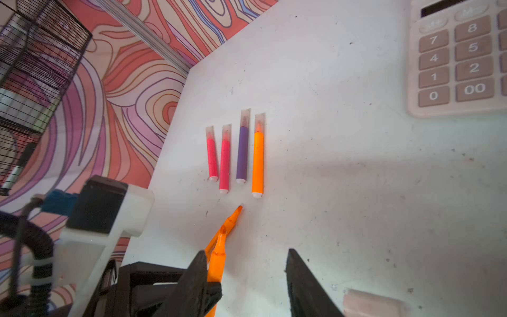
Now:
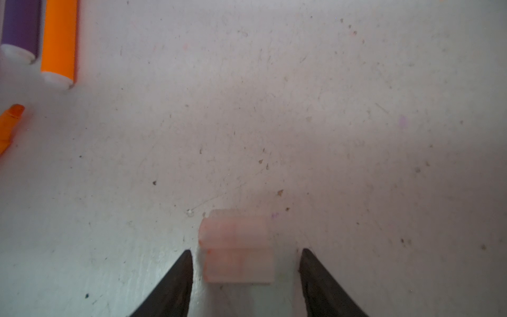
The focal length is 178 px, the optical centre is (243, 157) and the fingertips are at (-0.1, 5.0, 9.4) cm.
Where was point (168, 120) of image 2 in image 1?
[314, 219]
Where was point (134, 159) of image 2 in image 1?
[295, 242]
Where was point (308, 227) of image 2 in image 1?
out of view
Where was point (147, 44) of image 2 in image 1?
[299, 173]
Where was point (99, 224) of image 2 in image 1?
[277, 279]
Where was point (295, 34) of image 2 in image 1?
[407, 162]
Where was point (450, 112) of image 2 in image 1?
out of view
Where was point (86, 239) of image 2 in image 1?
[270, 286]
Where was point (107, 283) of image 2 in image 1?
out of view
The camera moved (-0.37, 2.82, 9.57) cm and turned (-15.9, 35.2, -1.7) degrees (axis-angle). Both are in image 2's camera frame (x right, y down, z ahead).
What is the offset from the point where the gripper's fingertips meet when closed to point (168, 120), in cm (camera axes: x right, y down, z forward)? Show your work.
Match in image 1: (314, 219)
Lens distortion: small, but non-square pixels can throw off triangulation
Depth by eye ≈ 11.5 cm
Right of the camera = (x - centre x) · depth / focal length = (168 - 243) · 11.5 / 178 = -4.8 cm
Down from the camera = (y - centre y) · depth / focal length = (120 - 157) · 11.5 / 178 = -2.4 cm
From the fingertips = (right, down, depth) - fingertips = (-4.8, -2.4, 11.5) - (-0.1, 5.0, 9.4) = (-4.7, -7.4, 2.1) cm
Between the fingers? no
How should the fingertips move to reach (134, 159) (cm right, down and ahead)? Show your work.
Match in image 1: (295, 242)
Lens distortion: small
Without the rotation = (295, 242) rotated by (15.9, -35.2, 1.7) degrees = (180, 187)
Parallax in x = 180 - 134 = 46 px
Pixels from centre = 180 - 243 = -63 px
Depth = (focal length · move right - pixels from centre · move ahead) / parallax = (178 · (-0.37) - (-63) · 9.57) / 46 = (-65.86 - (-602.91)) / 46 = 537.05 / 46 = 11.7 cm
Right of the camera = (x - centre x) · depth / focal length = (134 - 243) · 11.7 / 178 = -7.2 cm
Down from the camera = (y - centre y) · depth / focal length = (159 - 157) · 11.7 / 178 = 0.1 cm
From the fingertips = (right, down, depth) - fingertips = (-7.2, 0.1, 11.7) - (-0.1, 5.0, 9.4) = (-7.1, -4.9, 2.3) cm
Between the fingers? no
